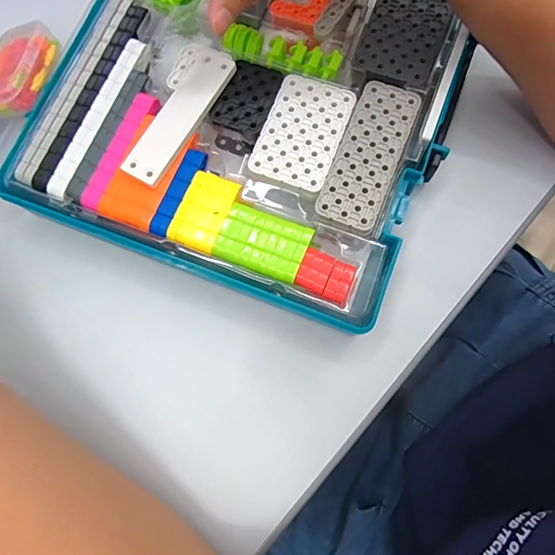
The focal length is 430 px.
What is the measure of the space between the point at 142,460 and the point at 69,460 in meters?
0.050

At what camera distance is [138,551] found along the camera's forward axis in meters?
0.214

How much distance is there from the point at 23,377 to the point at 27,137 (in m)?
0.158

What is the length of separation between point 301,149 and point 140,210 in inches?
4.32

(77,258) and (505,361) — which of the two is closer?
(77,258)

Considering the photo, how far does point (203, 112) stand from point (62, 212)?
11.2cm

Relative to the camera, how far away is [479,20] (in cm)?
24.9

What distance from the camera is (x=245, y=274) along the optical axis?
260mm

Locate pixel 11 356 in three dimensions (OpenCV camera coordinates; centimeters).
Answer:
(-17.7, 5.3, 28.5)

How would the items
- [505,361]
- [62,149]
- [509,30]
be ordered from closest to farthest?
1. [509,30]
2. [62,149]
3. [505,361]

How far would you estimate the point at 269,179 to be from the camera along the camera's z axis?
271mm

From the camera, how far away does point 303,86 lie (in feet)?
0.935

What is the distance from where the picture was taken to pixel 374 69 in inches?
11.24

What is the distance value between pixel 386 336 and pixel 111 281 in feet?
0.641

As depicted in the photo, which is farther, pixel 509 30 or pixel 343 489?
pixel 343 489

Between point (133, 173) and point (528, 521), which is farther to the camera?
point (133, 173)

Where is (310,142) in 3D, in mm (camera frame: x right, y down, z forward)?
(21, -87, 276)

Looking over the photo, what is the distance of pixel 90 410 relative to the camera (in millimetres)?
276

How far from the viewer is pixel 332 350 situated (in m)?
0.286

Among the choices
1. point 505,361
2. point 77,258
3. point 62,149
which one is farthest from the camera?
point 505,361

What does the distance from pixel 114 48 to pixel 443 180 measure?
0.247m

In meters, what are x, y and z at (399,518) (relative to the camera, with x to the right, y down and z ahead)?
(0.097, 0.193, 0.340)

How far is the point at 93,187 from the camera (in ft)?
0.893
